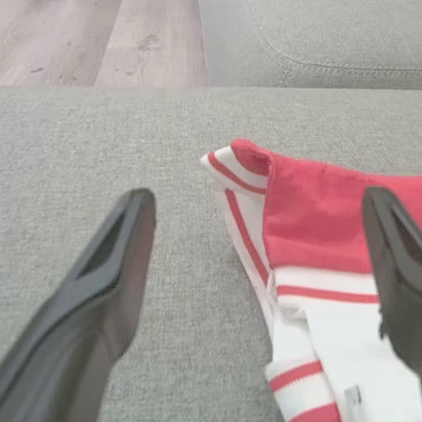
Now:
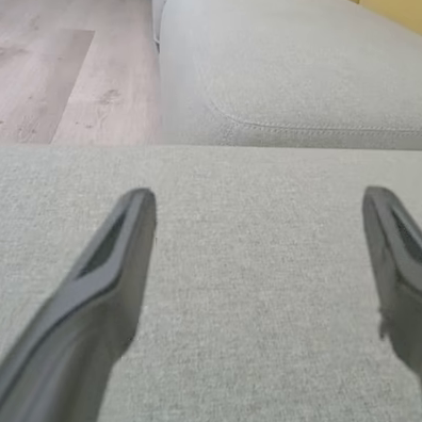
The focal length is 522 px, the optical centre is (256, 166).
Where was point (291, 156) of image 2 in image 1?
[368, 96]
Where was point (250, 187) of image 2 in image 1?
[331, 130]
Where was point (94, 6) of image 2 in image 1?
out of view
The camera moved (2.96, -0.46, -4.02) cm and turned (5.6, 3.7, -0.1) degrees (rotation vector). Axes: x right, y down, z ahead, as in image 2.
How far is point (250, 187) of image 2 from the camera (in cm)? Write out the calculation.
Same point in image 1: (331, 130)
Lens distortion: small
Corrected for the turn = (331, 130) rotated by (-5.6, -3.7, 0.1) degrees = (297, 181)
Shift in x = 297 - 250 = 47 px
Pixels from centre = 297 - 256 = 41 px
Depth = (focal length * move right - pixels from centre * move ahead) / shift = (522 * 2.96 - 41 * (-4.02)) / 47 = (1545.12 - (-164.82)) / 47 = 1709.94 / 47 = 36.4 cm
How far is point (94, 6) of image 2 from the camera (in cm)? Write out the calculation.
Same point in image 1: out of view, so can't triangulate
Depth ~ 272.2 cm
